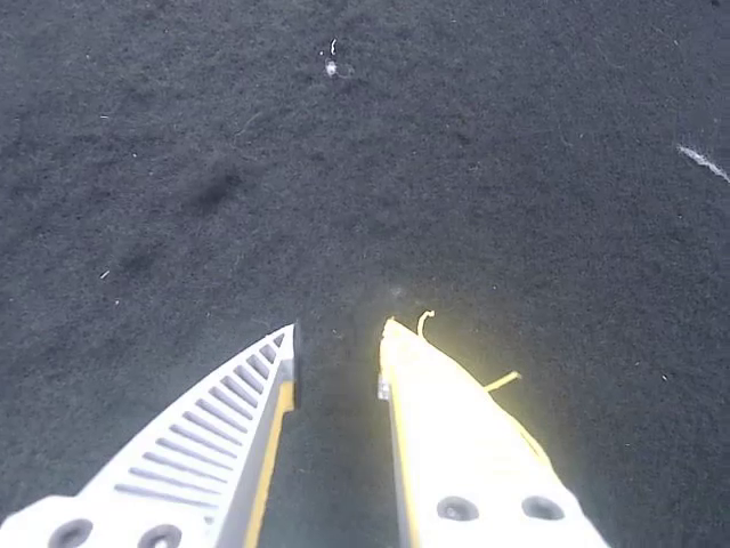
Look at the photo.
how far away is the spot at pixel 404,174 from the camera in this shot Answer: 8.0 inches
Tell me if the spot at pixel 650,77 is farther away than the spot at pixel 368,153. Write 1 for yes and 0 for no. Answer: 1
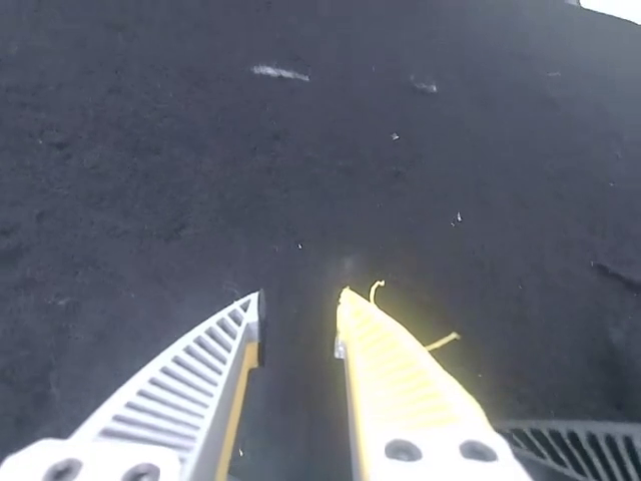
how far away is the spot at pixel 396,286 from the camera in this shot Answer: 8.4 inches
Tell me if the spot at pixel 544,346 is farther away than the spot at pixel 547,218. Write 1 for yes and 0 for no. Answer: 0
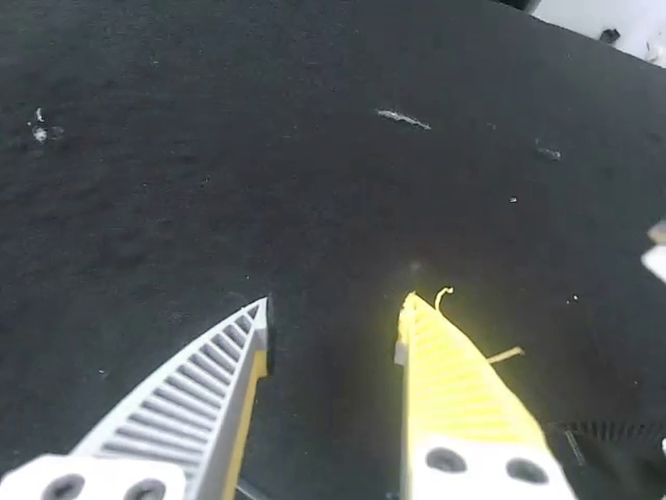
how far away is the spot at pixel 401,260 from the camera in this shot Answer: 8.8 inches
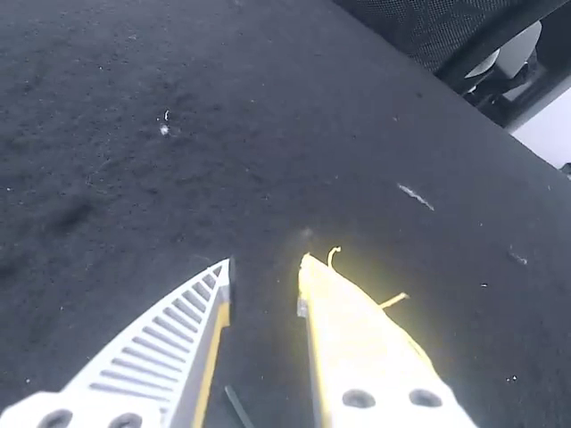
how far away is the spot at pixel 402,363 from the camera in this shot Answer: 3.2 inches
